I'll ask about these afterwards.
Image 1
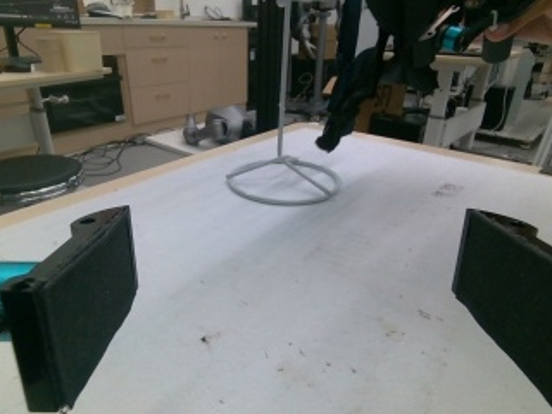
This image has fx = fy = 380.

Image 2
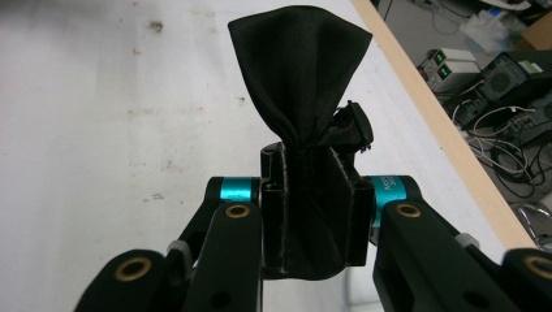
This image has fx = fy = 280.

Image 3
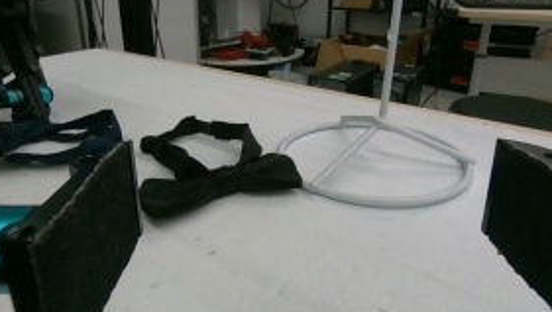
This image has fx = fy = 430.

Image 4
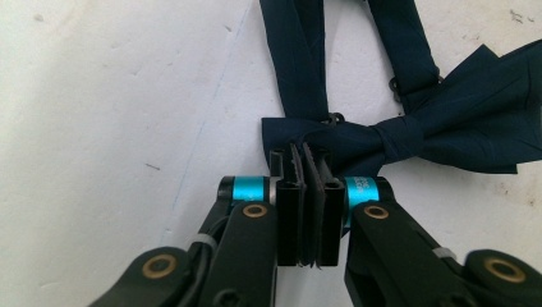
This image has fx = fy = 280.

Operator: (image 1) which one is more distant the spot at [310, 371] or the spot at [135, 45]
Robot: the spot at [135, 45]
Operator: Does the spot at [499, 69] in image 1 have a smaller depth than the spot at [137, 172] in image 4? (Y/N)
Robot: N
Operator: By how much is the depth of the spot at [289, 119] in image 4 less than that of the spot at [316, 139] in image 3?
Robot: 250 mm
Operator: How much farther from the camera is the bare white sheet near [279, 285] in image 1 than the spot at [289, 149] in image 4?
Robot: 187 mm
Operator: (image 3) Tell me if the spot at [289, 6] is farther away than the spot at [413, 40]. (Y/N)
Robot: Y
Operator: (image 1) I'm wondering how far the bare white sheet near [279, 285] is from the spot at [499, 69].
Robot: 3391 mm
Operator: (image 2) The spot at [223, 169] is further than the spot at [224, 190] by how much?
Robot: 195 mm
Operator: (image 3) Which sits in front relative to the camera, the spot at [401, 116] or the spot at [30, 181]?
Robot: the spot at [30, 181]
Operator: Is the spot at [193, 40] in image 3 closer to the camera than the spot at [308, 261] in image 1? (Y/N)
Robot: N
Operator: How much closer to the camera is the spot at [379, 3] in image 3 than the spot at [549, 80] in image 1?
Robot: 713 mm
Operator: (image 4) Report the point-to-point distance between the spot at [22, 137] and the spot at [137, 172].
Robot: 40 mm
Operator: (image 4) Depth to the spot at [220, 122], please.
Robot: 111 mm
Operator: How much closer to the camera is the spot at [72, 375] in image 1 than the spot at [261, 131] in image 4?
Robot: 44 mm
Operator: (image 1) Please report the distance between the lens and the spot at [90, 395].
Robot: 188 mm
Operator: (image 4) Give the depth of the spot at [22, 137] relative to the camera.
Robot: 97 mm
